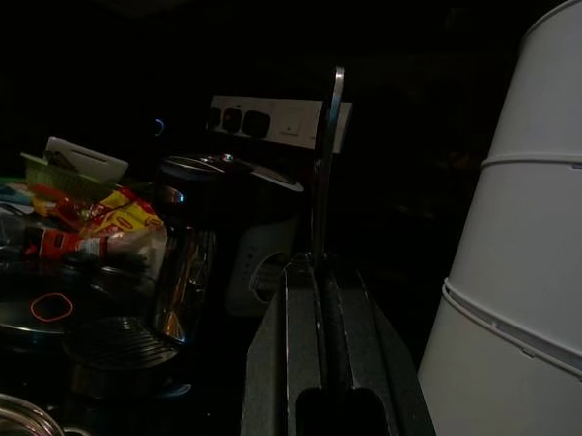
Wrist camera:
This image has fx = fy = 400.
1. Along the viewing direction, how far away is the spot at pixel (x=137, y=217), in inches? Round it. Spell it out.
twenty-eight inches
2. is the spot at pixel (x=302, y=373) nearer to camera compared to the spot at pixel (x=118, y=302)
yep
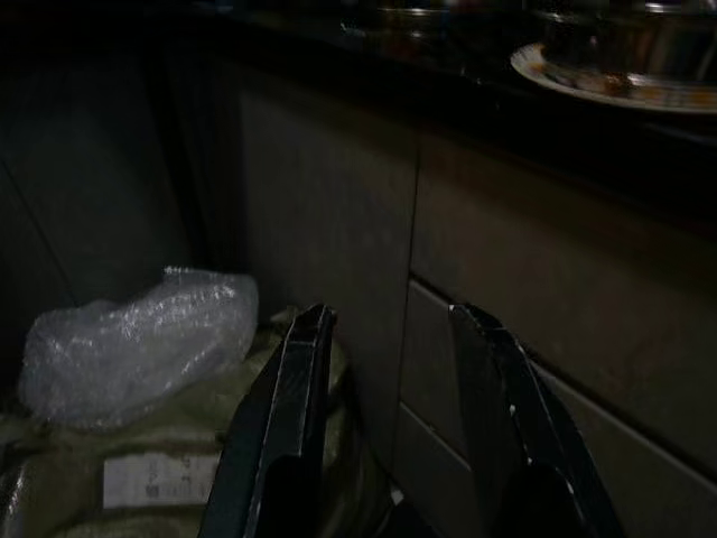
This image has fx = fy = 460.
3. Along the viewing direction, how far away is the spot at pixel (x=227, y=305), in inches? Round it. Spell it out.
twenty-eight inches
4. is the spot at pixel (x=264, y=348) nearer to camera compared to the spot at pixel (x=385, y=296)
nope
